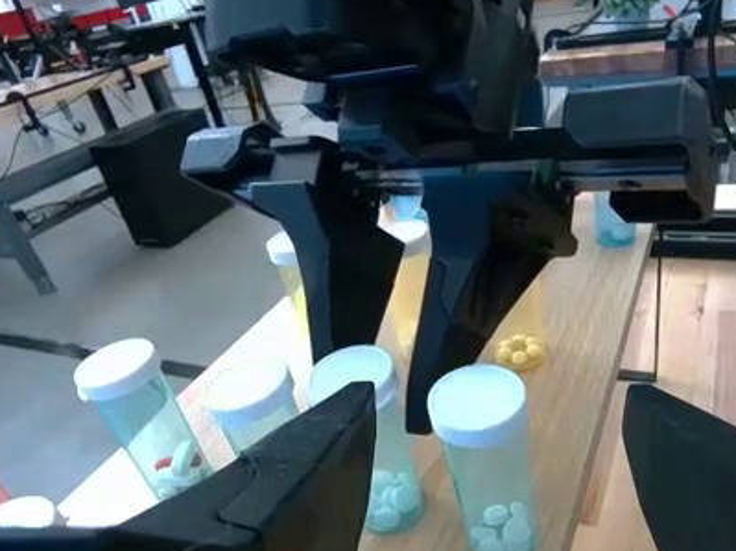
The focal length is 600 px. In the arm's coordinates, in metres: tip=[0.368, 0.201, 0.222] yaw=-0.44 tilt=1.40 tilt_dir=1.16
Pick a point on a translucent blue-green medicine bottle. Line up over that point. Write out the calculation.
Translucent blue-green medicine bottle: pixel (362, 362)
Spot straight below the gripper: below the image
Gap right in the image: about -0.043 m
Gap up in the image: about 0.061 m
Image right, in the arm's axes = (cos(yaw), sin(yaw)) = (cos(-0.44), sin(-0.44)) = (0.905, -0.426)
Image up, in the arm's axes = (-sin(yaw), cos(yaw)) = (0.426, 0.905)
Move = gap right * image right + gap up * image up = -0.043 * (0.905, -0.426) + 0.061 * (0.426, 0.905) = (-0.013, 0.074) m
Target = tip + move = (0.368, 0.201) + (-0.013, 0.074) = (0.355, 0.275) m
Distance to move = sqrt((-0.013)^2 + 0.074^2) = 0.075 m
Lined up before the move (within 0.02 m)? 0.075 >= 0.02, so no
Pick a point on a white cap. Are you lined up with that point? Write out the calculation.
White cap: pixel (476, 395)
Spot straight below the gripper: below the image
Gap right in the image: about -0.010 m
Gap up in the image: about 0.040 m
Image right, in the arm's axes = (cos(yaw), sin(yaw)) = (cos(-0.44), sin(-0.44)) = (0.905, -0.426)
Image up, in the arm's axes = (-sin(yaw), cos(yaw)) = (0.426, 0.905)
Move = gap right * image right + gap up * image up = -0.010 * (0.905, -0.426) + 0.040 * (0.426, 0.905) = (0.008, 0.040) m
Target = tip + move = (0.368, 0.201) + (0.008, 0.040) = (0.376, 0.241) m
Distance to move = sqrt(0.008^2 + 0.040^2) = 0.041 m
Lined up (within 0.02 m)? 0.041 >= 0.02, so no
